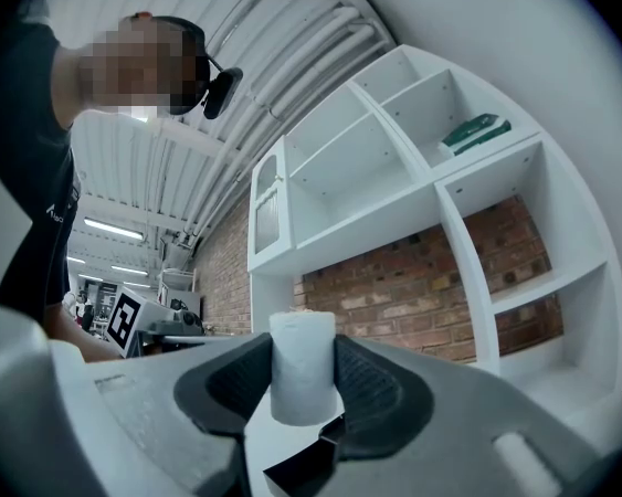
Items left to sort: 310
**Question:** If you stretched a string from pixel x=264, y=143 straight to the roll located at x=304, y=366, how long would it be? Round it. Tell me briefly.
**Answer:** Around 180 centimeters.

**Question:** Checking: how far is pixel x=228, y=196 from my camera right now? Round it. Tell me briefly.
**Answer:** Roughly 197 centimeters.

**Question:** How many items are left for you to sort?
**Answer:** 310 items

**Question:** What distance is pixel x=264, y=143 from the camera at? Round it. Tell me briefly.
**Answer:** It's about 144 centimeters away.

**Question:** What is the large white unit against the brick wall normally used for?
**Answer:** Storing or displaying things

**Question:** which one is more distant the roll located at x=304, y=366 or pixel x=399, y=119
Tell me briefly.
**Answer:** Pixel x=399, y=119 sits farther back.

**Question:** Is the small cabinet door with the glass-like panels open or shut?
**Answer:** Shut

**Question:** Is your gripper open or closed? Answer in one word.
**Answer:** Closed

